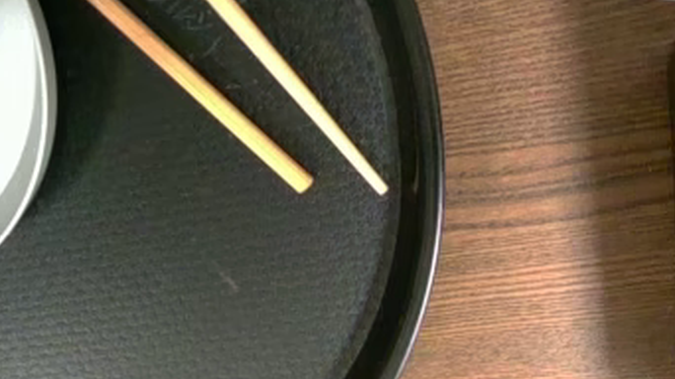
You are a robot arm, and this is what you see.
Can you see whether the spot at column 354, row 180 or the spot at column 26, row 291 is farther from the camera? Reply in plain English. I think the spot at column 26, row 291.
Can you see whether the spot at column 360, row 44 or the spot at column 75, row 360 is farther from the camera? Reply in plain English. I think the spot at column 75, row 360.
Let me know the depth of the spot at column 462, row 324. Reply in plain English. About 0.251 m.
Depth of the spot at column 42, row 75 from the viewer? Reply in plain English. Roughly 0.249 m from the viewpoint.
